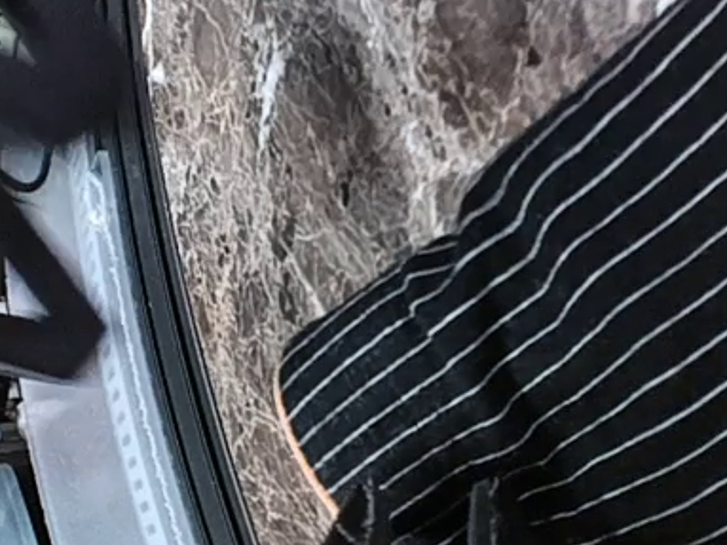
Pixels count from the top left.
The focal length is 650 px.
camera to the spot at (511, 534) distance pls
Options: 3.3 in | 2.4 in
3.3 in
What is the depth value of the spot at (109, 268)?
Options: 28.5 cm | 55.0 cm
28.5 cm
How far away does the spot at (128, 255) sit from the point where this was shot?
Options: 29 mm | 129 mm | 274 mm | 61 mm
274 mm
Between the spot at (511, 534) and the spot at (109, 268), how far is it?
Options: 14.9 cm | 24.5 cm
24.5 cm
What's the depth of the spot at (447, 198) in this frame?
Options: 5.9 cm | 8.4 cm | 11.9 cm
11.9 cm
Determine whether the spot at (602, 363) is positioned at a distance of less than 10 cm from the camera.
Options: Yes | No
Yes
